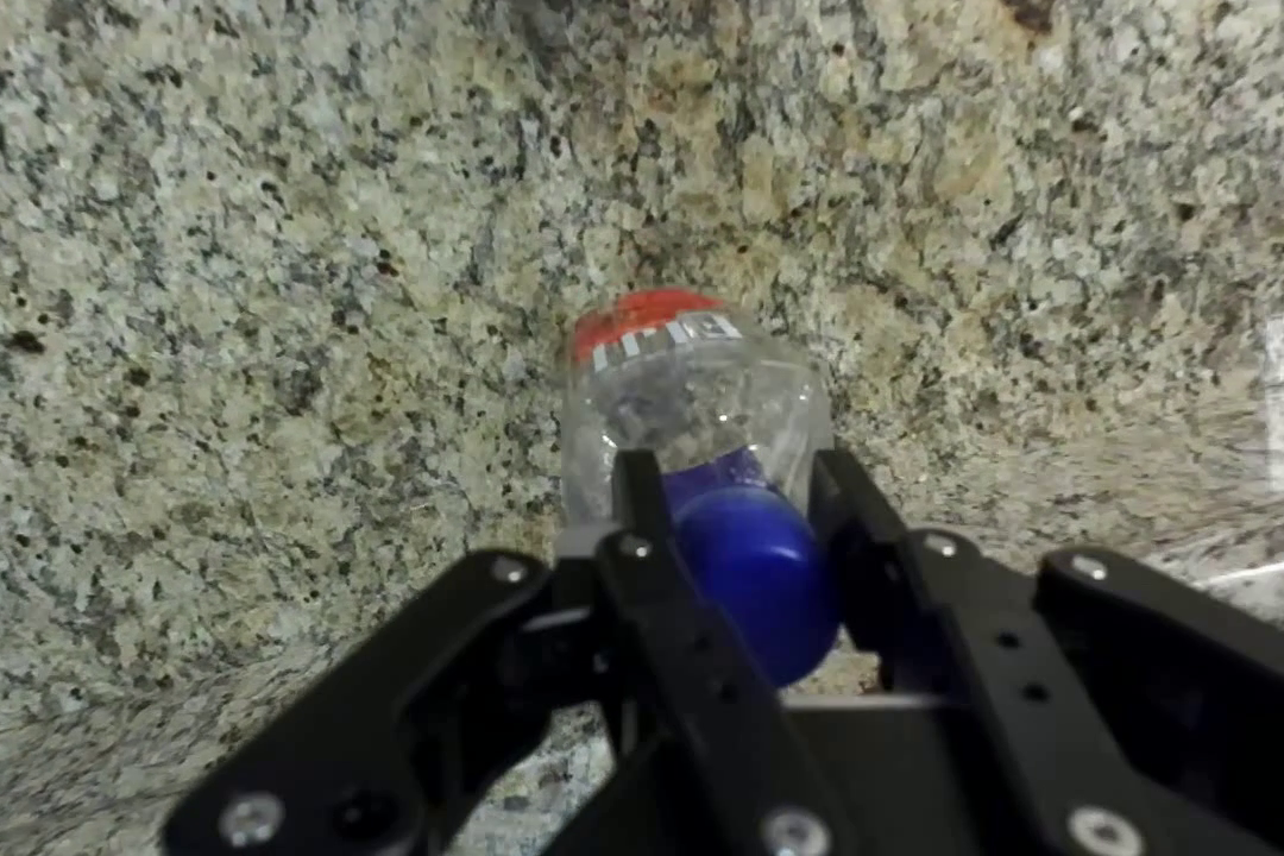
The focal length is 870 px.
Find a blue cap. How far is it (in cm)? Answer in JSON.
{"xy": [751, 554], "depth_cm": 14.2}
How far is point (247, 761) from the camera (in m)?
0.087
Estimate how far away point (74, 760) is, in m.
0.348
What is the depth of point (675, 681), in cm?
9.2
